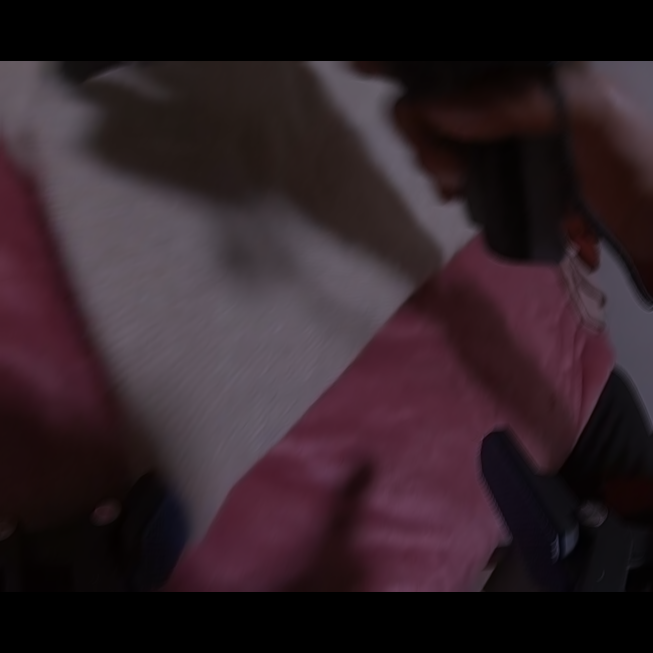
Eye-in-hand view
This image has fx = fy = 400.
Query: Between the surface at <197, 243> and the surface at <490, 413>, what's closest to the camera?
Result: The surface at <197, 243>
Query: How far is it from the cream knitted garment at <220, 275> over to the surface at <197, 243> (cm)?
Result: Approx. 1.3 cm
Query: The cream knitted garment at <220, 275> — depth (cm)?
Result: Approx. 12.6 cm
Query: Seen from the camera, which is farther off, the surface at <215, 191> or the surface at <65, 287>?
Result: The surface at <215, 191>
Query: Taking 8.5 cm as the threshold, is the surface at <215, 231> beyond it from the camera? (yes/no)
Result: Yes
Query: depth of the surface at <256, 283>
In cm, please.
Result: Approx. 13.6 cm
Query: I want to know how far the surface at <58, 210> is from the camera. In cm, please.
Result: Approx. 9.1 cm
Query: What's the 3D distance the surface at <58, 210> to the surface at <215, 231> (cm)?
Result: Approx. 5.5 cm
